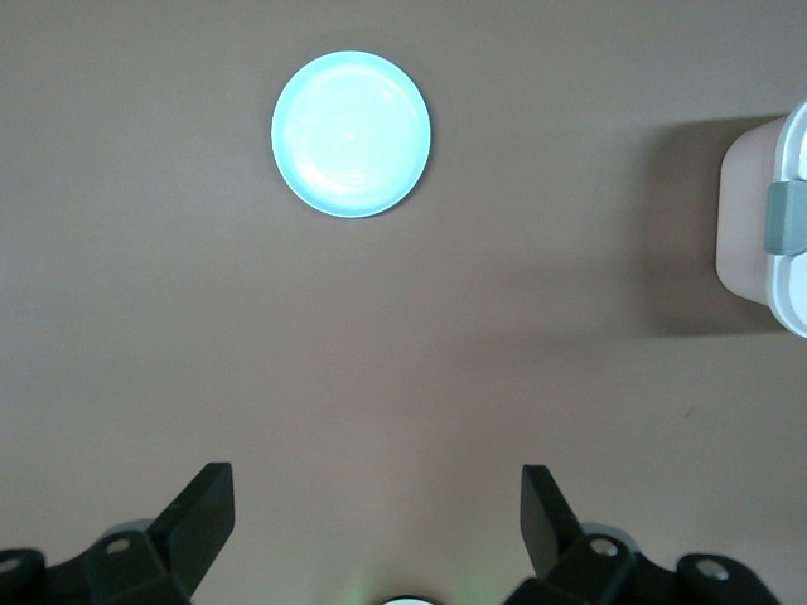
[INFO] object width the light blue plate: 18.5 cm
